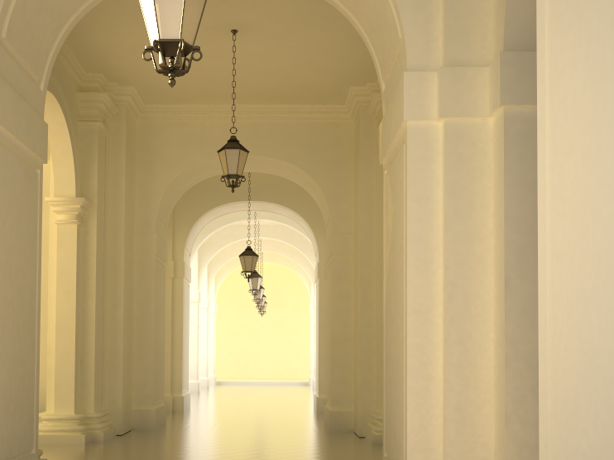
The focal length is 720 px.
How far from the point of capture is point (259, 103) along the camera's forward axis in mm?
15010

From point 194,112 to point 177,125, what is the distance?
44cm

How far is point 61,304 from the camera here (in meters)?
12.4

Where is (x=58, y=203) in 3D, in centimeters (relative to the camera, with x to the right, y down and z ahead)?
(-431, -47, 1254)

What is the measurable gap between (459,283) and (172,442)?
7757 millimetres

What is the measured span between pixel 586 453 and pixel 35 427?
19.9 ft

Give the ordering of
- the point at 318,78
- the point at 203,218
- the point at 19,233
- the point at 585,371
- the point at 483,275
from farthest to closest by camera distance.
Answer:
the point at 203,218 > the point at 318,78 > the point at 19,233 > the point at 483,275 > the point at 585,371

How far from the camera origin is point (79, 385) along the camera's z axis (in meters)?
12.4

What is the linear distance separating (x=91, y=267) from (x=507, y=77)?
8.87 m

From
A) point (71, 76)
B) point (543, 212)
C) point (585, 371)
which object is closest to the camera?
point (585, 371)

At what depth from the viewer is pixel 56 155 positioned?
12510mm

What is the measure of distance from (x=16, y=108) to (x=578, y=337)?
580 centimetres

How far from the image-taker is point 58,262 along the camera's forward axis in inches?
492

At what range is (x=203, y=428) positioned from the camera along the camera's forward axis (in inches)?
568

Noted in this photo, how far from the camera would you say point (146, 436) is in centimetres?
1302

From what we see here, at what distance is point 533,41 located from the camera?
621cm

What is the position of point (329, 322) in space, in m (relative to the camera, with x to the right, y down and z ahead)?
(0.48, 1.93, 15.11)

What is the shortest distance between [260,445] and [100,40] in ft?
23.4

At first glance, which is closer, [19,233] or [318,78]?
[19,233]

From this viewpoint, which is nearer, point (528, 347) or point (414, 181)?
point (528, 347)

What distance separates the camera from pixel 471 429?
19.5 feet

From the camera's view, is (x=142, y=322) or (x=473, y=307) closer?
(x=473, y=307)

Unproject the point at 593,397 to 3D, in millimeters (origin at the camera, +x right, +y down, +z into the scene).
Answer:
(1005, 588, 2541)
